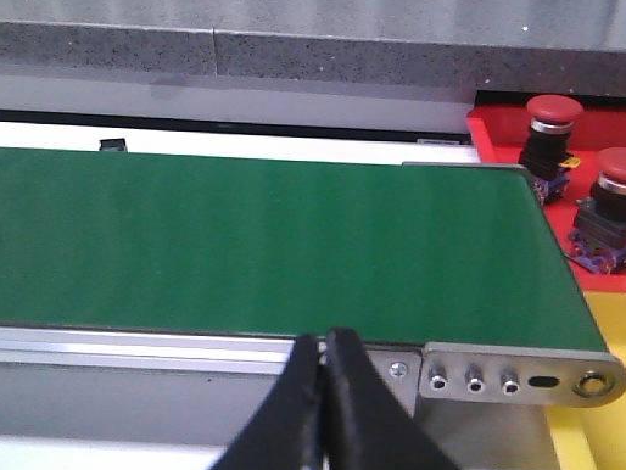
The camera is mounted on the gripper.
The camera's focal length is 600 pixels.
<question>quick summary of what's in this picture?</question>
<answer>A green panel in a metal frame fills the middle, with red-capped black parts in a red tray to the right, a yellow surface below that, and a blurry dark gripper at the bottom.</answer>
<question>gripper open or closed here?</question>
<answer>looks closed</answer>
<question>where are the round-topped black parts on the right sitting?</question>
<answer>in the red tray</answer>
<question>In terms of distance to the camera, which is greater: the red tray near column 509, row 138 or the surface at column 620, row 224?</question>
<answer>The red tray near column 509, row 138 is the farther one.</answer>
<question>How far is it from the red tray near column 509, row 138 over to the surface at column 242, row 113? A rough figure will do.</question>
<answer>24 centimetres or so.</answer>
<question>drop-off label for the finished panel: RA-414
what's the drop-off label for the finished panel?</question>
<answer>The drop-off label is RA-414.</answer>
